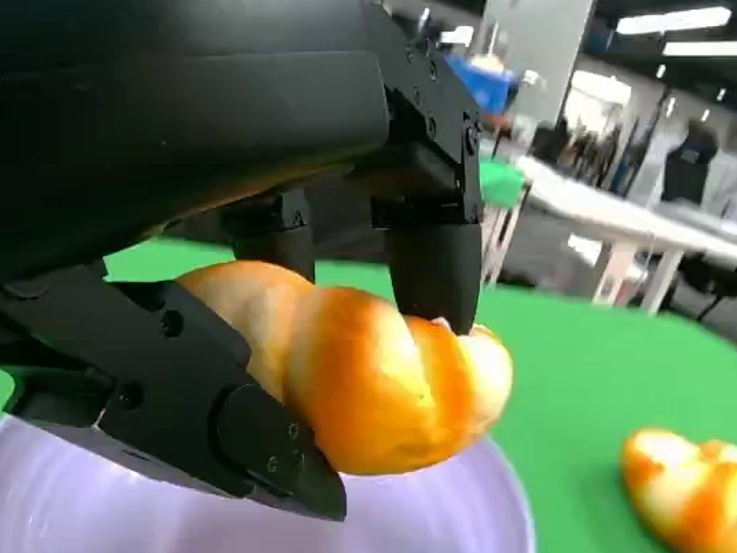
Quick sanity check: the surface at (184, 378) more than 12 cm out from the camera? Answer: No
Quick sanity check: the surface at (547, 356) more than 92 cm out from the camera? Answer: No
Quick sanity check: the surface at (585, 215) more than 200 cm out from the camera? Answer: No
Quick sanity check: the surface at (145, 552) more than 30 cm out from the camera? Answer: No
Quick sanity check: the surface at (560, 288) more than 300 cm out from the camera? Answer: No
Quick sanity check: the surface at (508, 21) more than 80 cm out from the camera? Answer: Yes
